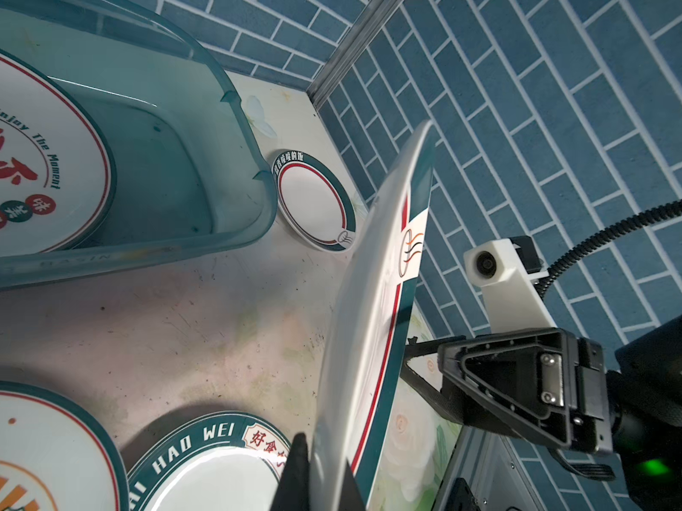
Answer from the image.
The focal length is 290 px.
Query: Depth estimate for the spot at (477, 445), please.
Result: 52.6 centimeters
Query: Which sits closer to the camera, the spot at (258, 313) or the spot at (47, 230), in this frame?
Result: the spot at (47, 230)
Query: The spot at (536, 134) is how far from the spot at (258, 313)?
Result: 51.7 centimeters
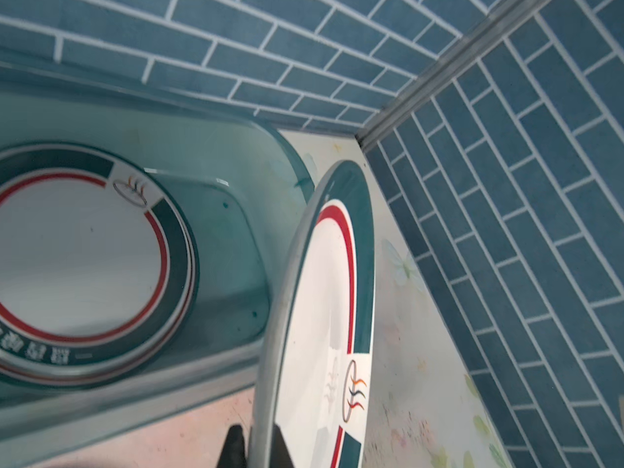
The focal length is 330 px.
Query: Depth estimate for the spot at (111, 233), please.
Result: 26.9 centimeters
Query: Which sits closer to the camera, the spot at (17, 241) or the spot at (498, 71), in this frame?
Result: the spot at (17, 241)
Query: The spot at (498, 71) is how far from the spot at (106, 43)?
Result: 59.4 centimeters
